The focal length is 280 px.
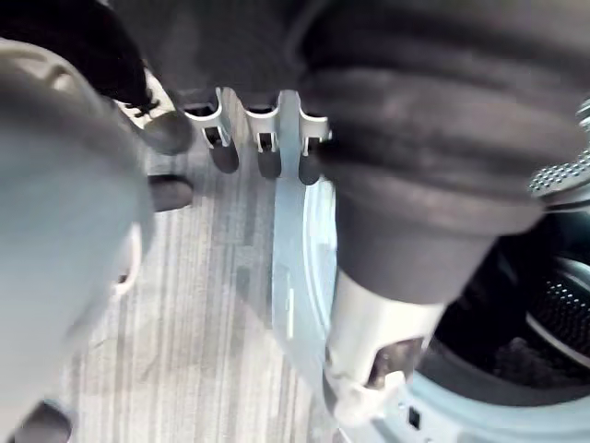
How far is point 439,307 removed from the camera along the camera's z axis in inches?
2.82

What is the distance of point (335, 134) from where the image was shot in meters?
0.063

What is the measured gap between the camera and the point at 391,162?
0.055 metres

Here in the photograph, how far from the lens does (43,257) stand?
94mm

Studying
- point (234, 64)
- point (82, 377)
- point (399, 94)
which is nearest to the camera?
point (399, 94)

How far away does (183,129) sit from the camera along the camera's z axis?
51.8cm

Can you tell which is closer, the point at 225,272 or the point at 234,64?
the point at 234,64

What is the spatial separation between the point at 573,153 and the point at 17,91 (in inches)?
6.60

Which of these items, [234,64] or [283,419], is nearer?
[234,64]

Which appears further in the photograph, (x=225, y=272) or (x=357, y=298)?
(x=225, y=272)

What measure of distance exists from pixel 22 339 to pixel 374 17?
0.133m

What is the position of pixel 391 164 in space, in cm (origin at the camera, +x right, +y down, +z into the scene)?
(1.7, -1.3, 5.5)

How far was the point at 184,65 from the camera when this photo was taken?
0.071 m

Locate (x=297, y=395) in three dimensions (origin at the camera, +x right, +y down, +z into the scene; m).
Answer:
(-0.013, 0.415, 0.695)

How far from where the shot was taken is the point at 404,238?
0.200ft

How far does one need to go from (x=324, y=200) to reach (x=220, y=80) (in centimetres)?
32.5

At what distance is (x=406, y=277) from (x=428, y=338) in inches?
1.16

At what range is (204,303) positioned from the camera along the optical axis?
23.05 inches

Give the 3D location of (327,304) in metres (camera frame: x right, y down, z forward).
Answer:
(0.035, 0.103, 0.381)

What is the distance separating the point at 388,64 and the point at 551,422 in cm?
24.0

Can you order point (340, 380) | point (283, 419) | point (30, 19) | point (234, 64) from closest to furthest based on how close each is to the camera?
1. point (234, 64)
2. point (340, 380)
3. point (30, 19)
4. point (283, 419)

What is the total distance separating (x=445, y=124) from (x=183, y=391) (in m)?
0.707

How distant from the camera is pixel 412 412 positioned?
0.256m
